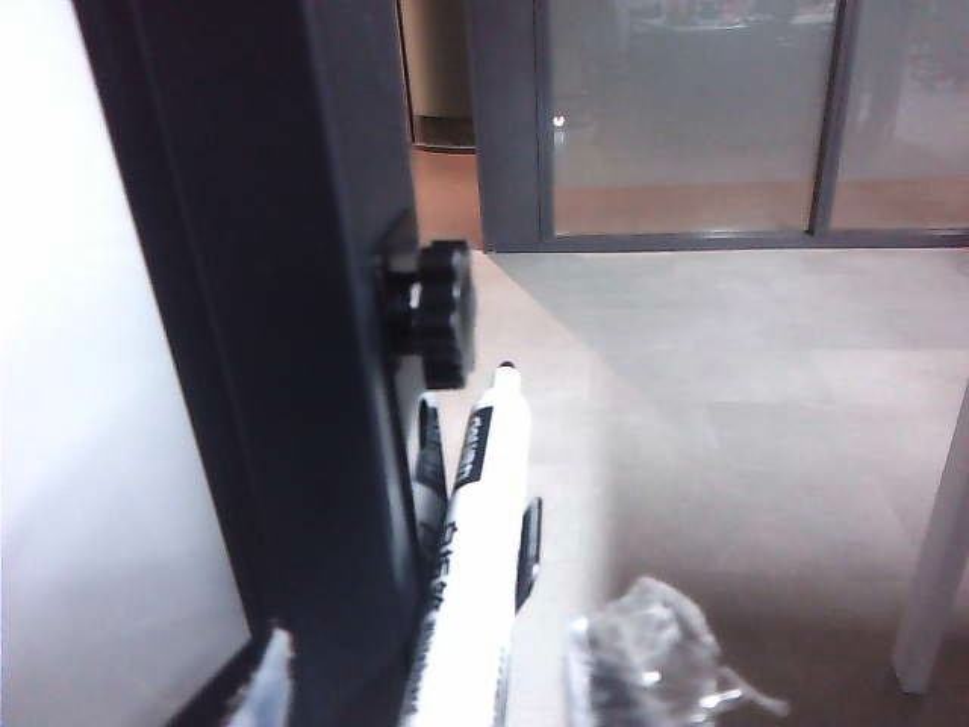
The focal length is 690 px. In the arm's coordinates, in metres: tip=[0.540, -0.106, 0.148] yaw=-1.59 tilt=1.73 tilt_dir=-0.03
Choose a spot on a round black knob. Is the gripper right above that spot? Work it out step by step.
Round black knob: at (442, 314)
Where the gripper would land: (436, 694)
Gap right in the picture: about 0.004 m
Gap up in the picture: about 0.019 m
Picture right, in the arm's axes = (cos(yaw), sin(yaw)) = (cos(-1.59), sin(-1.59)) = (-0.019, -1.000)
Picture up, in the arm's axes = (-sin(yaw), cos(yaw)) = (1.000, -0.019)
Move = gap right * picture right + gap up * picture up = 0.004 * (-0.019, -1.000) + 0.019 * (1.000, -0.019) = (0.019, -0.004) m
Target = tip + move = (0.540, -0.106) + (0.019, -0.004) = (0.559, -0.110) m
Distance to move = sqrt(0.019^2 + (-0.004)^2) = 0.019 m
Lined up (within 0.02 m)? 0.019 < 0.02, so yes
